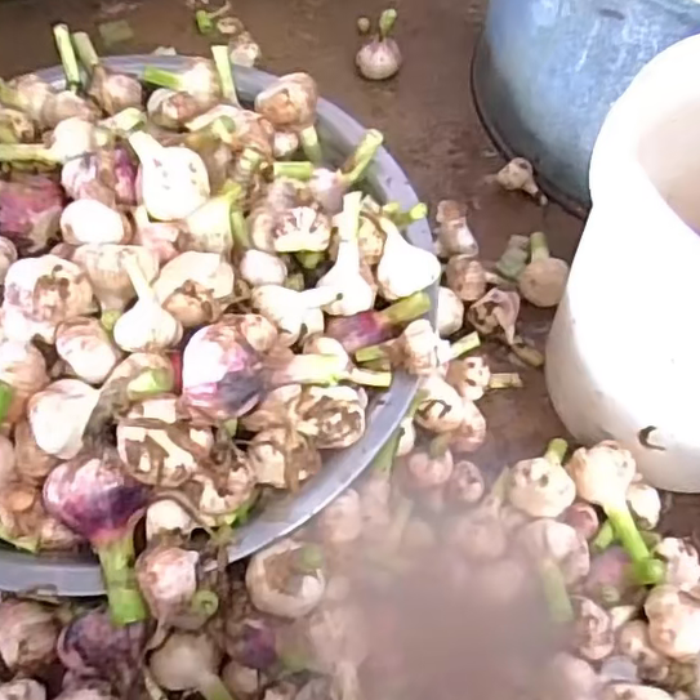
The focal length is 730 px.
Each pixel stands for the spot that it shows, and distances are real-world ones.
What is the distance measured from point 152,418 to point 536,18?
608 mm

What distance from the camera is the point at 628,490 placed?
0.679 m

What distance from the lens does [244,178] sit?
0.623 m

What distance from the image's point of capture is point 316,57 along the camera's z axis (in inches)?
39.83

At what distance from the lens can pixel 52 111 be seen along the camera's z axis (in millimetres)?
713

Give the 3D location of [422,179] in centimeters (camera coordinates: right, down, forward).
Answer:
(9.2, -21.6, 92.2)

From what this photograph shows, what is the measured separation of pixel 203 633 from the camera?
1.957 ft

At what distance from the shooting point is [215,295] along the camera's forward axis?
0.550 m

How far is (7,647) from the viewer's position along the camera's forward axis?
0.526 meters

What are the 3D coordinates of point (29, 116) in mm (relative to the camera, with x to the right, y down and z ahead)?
(-307, -223, 697)

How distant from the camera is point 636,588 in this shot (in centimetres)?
62.9

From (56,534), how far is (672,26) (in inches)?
26.96

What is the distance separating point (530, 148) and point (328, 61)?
31.5 centimetres

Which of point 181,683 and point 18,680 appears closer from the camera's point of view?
point 18,680

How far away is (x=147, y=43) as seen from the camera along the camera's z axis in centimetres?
103.1

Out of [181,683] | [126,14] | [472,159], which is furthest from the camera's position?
[126,14]

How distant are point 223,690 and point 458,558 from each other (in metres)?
0.222

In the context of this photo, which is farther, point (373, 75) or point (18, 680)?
point (373, 75)

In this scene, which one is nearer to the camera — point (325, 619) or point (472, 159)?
point (325, 619)

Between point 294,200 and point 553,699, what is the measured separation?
46.6 cm

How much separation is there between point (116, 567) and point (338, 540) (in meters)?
0.163

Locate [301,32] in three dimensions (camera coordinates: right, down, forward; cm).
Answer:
(-7.1, -45.8, 104.8)

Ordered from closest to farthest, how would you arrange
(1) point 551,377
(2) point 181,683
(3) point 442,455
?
(2) point 181,683
(3) point 442,455
(1) point 551,377
